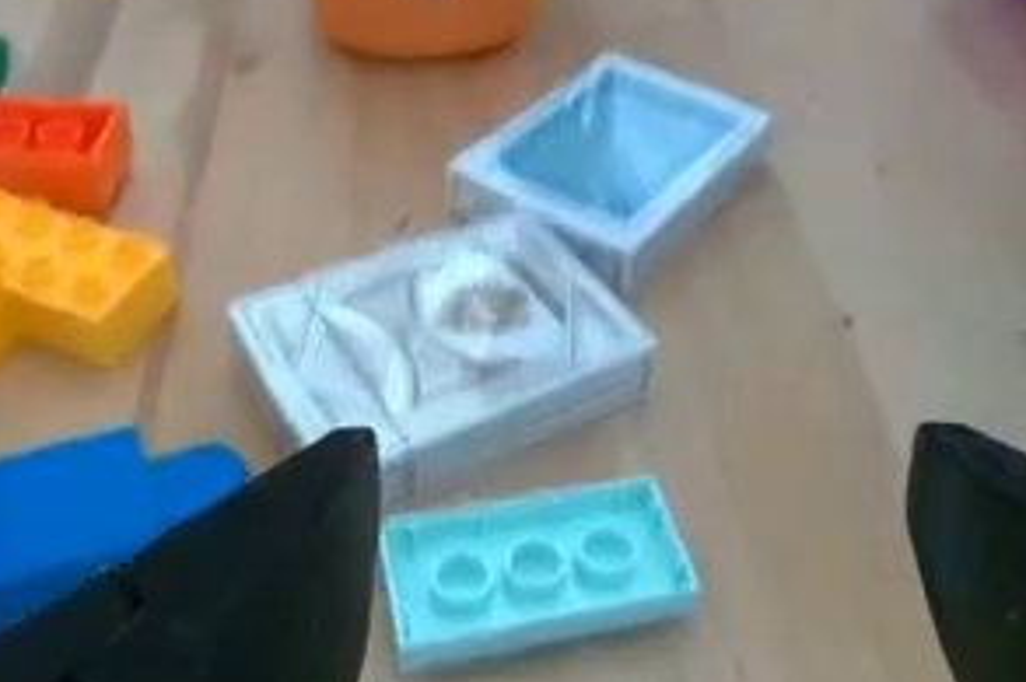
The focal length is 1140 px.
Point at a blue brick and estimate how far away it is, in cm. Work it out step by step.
Position in the image: (544, 568)
Edge pixels: (528, 498), (552, 643)
Span in pixels = sqrt((552 - 528)**2 + (643 - 498)**2) = 147 px
Real span ~ 3.2 cm
Depth = focal length * real span / span in pixels = 1140 * 3.2 / 147 = 24.8 cm
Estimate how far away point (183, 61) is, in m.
0.414
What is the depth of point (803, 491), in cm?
27.3
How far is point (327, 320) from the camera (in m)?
0.284
